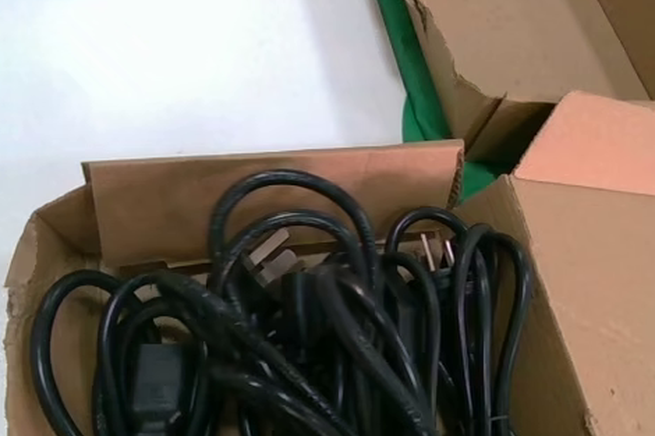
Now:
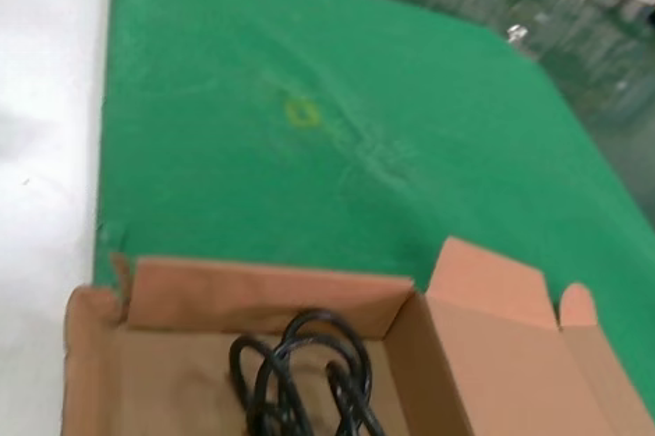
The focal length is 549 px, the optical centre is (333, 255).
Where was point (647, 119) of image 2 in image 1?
out of view
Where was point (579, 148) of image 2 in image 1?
out of view
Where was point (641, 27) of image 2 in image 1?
out of view
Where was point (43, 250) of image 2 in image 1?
out of view
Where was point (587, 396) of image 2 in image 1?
out of view
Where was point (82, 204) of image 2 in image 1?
out of view
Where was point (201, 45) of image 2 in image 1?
out of view
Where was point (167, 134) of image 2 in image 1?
out of view
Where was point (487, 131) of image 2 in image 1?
out of view
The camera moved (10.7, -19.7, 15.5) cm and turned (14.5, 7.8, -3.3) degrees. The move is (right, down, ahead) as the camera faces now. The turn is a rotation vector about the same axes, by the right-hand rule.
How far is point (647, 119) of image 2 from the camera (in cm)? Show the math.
In image 1: out of view, so can't triangulate
Estimated depth ≈ 310.3 cm
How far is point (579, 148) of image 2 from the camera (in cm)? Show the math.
In image 1: out of view, so can't triangulate
Estimated depth ≈ 69.0 cm
